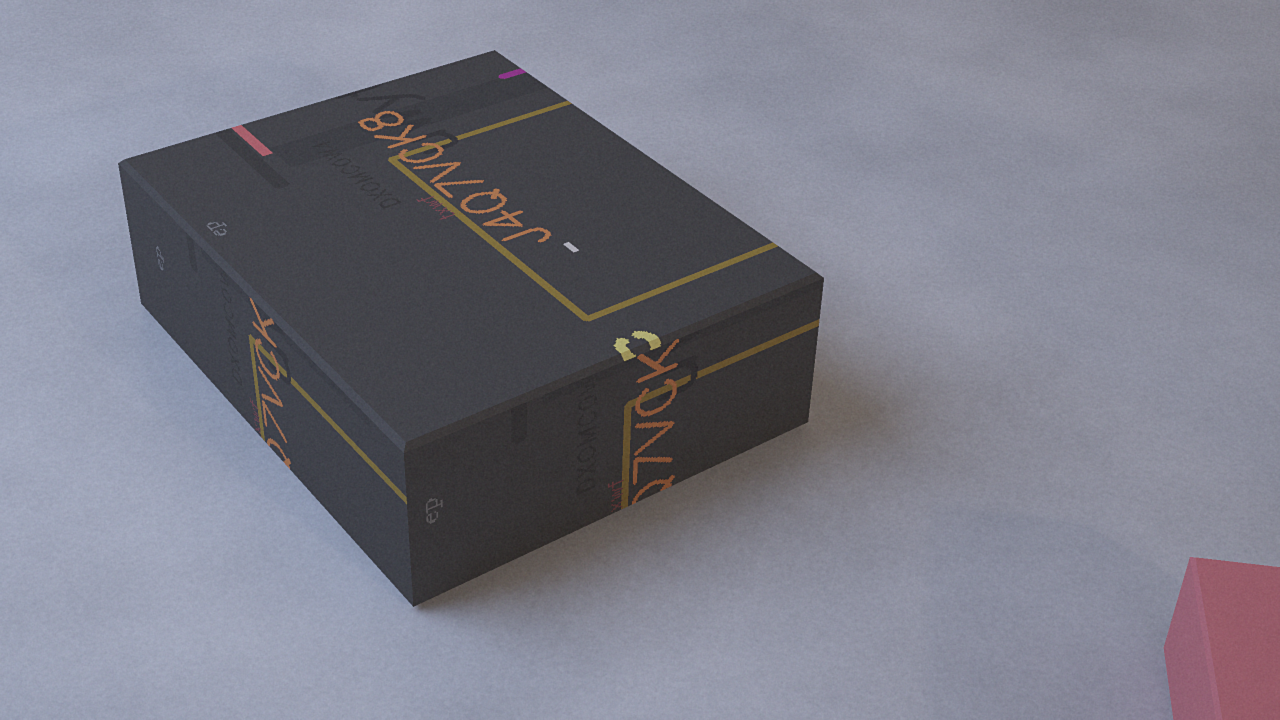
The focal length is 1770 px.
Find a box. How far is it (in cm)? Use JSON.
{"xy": [469, 312], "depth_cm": 23.6}
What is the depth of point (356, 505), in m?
0.23
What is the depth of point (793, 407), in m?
0.26
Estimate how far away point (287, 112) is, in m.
0.28
